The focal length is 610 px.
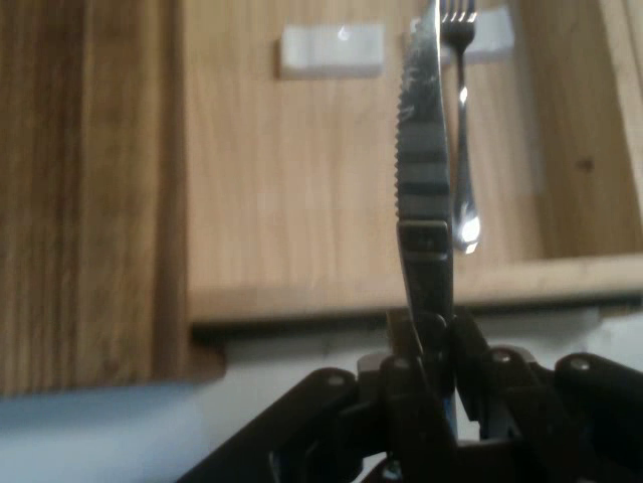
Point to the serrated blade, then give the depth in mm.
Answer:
[422,151], 160 mm

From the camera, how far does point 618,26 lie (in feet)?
1.203

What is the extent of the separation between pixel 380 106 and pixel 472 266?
5.21 inches

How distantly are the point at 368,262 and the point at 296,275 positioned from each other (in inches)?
1.97

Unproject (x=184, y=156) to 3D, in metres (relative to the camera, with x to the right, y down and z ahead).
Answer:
(-0.073, -0.044, 0.321)

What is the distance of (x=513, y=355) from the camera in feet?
0.459

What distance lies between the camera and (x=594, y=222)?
1.266ft

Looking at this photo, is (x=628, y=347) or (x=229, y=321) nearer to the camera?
(x=229, y=321)

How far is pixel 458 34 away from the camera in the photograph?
43.0cm

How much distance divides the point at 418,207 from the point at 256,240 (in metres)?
0.265

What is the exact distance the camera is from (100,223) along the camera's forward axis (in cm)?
30.1

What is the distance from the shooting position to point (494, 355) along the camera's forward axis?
141 mm

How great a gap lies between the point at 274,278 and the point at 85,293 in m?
0.146

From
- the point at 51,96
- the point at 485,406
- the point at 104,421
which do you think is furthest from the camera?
the point at 104,421

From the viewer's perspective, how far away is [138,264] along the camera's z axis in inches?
11.72

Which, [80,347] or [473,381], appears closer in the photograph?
[473,381]

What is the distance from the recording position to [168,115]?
31.8cm

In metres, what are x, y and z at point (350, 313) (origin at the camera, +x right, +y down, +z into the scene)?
(0.016, 0.041, 0.338)
